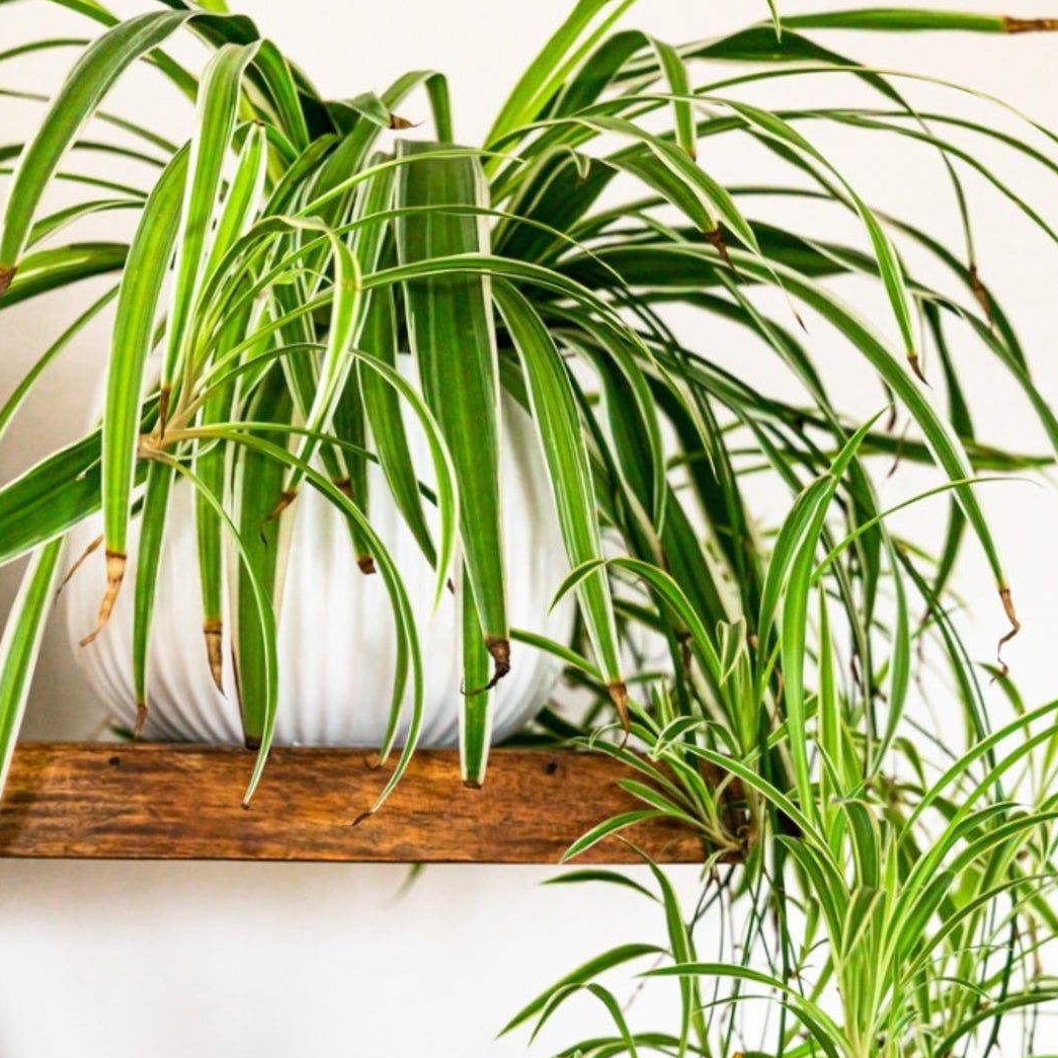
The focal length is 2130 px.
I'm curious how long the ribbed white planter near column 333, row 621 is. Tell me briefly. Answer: About 17.0 cm, I think.
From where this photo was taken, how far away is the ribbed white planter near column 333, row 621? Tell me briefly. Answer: Somewhere near 73.0 cm.
